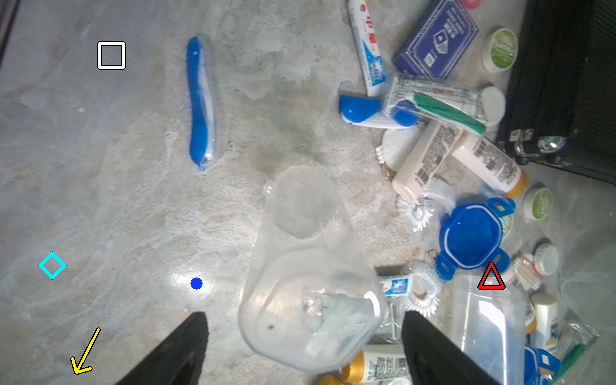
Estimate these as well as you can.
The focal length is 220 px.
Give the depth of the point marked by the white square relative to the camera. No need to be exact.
19 cm

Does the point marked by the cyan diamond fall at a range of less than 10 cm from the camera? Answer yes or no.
no

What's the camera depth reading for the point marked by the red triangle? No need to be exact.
31 cm

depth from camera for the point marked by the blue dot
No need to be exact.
23 cm

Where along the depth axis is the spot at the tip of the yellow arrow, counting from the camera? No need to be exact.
22 cm

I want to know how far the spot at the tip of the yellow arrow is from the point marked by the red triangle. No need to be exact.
51 cm

